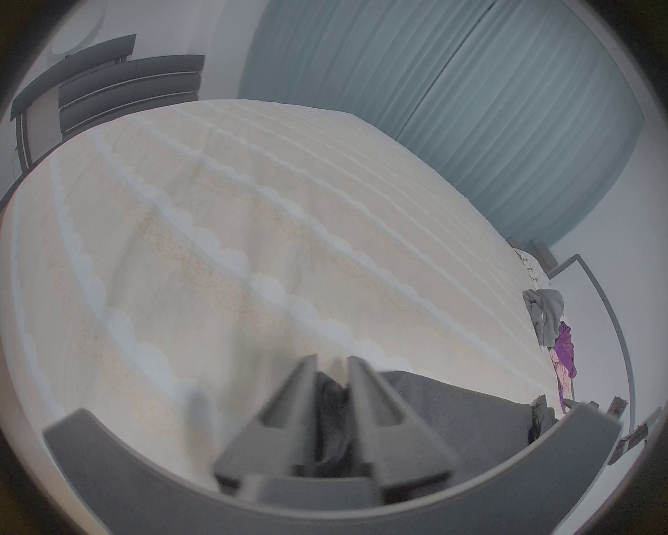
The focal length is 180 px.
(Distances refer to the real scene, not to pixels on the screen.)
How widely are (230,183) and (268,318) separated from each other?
5.30 inches

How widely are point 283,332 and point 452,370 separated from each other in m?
0.161

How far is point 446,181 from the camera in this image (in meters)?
0.872

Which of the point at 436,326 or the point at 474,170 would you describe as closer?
the point at 436,326

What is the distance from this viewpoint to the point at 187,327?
79 millimetres

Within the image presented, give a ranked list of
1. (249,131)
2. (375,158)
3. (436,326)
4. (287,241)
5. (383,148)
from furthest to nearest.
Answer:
(383,148) → (375,158) → (249,131) → (436,326) → (287,241)

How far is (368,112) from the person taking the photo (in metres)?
1.039

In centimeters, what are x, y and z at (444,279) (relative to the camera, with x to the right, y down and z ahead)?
(14.7, 1.6, 21.8)

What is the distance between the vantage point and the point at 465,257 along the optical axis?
30.4cm

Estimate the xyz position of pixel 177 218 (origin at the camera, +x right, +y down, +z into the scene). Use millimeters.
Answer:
(-118, -37, 106)

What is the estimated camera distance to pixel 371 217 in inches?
8.60

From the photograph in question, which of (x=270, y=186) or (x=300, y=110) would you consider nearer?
(x=270, y=186)

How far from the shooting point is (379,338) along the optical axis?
0.129 metres

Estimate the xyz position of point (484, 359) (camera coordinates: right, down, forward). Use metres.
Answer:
(0.189, 0.116, 0.170)

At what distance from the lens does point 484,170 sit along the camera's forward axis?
937 millimetres

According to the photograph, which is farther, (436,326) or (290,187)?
(290,187)

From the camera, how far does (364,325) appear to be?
130 millimetres

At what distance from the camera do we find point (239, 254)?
11.7cm

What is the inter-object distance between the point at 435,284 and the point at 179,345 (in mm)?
243

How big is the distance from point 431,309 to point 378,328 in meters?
0.081

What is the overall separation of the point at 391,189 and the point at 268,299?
0.983 feet

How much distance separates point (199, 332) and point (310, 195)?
0.166 metres

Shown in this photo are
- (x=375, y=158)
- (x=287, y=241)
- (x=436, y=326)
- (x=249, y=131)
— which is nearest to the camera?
(x=287, y=241)
